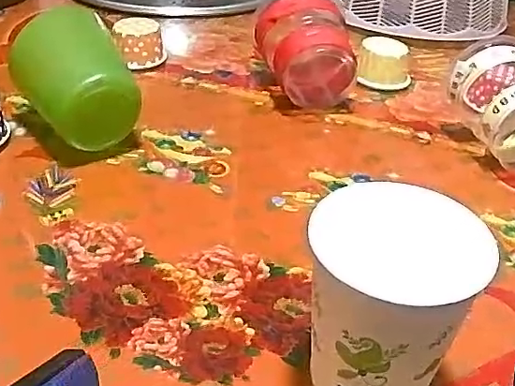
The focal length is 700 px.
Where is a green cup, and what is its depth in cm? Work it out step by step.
Pixel: (67, 65)
Edges: (37, 111), (116, 48)
Size in the image = √((116 - 37)² + (111 - 48)²) = 101 px
Physical size ≈ 6.1 cm
Distance from the camera = focal length × physical size / size in the image = 700 × 6.1 / 101 = 42.3 cm
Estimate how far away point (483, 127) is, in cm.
45.0
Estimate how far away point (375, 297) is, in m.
0.23
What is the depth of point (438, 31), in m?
0.63
